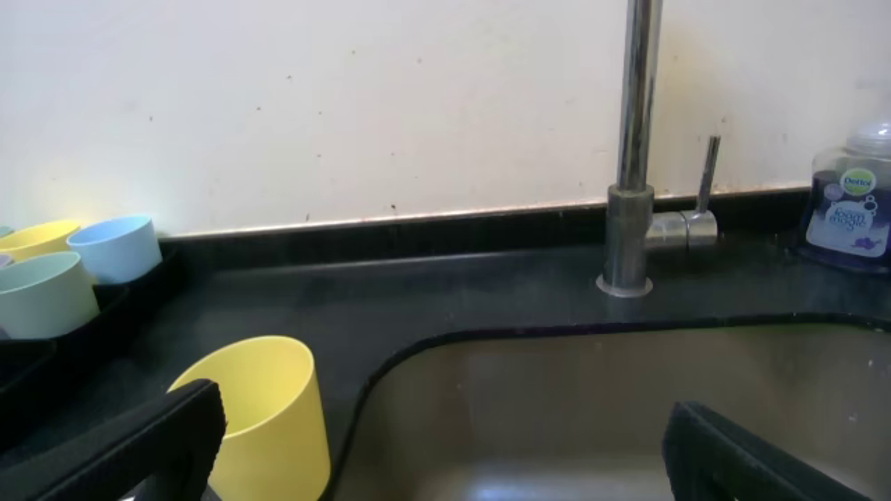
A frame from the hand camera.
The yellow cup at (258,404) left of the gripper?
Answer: Yes
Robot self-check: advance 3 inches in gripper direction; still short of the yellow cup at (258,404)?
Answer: Yes
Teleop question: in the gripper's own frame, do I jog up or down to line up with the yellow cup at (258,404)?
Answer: Down
